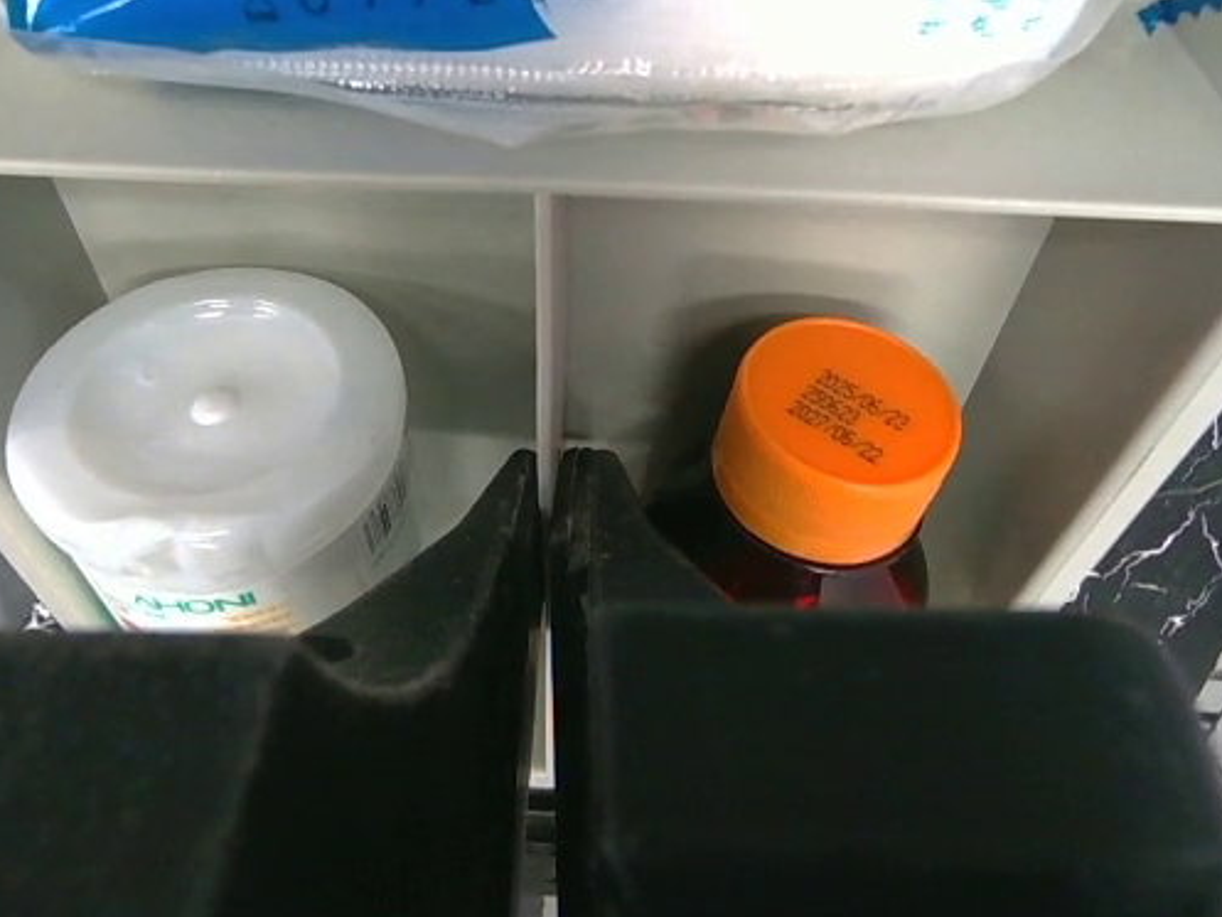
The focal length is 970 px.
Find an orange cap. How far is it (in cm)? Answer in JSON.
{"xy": [839, 433], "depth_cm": 11.1}
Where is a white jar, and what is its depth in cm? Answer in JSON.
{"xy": [205, 443], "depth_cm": 10.5}
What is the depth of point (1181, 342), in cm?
10.4
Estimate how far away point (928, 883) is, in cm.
2.9
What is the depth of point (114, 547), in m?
0.099
